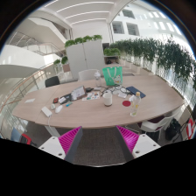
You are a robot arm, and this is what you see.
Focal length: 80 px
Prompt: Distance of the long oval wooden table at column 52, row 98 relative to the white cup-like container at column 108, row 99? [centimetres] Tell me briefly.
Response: Looks like 86.8 centimeters.

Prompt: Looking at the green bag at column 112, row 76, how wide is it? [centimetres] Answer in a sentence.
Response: It measures about 25.6 centimeters.

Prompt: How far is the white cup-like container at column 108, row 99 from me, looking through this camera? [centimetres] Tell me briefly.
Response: Estimated at 70.7 centimeters.

